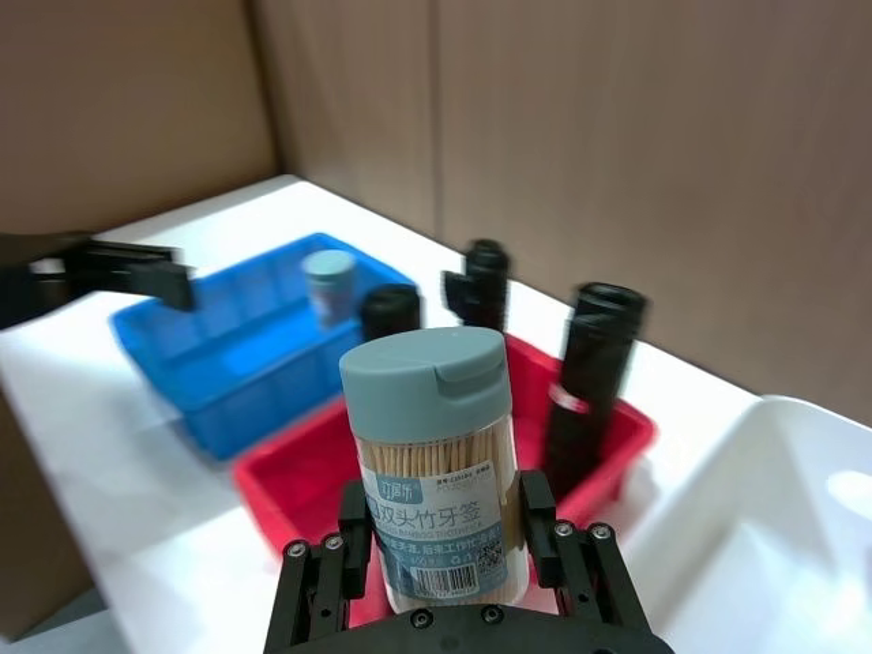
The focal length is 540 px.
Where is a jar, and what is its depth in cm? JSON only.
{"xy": [428, 395], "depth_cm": 13.1}
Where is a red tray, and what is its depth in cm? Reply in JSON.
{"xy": [292, 477], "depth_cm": 38.2}
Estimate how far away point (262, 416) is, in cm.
44.7
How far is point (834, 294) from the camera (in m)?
0.409
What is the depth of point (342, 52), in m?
0.705
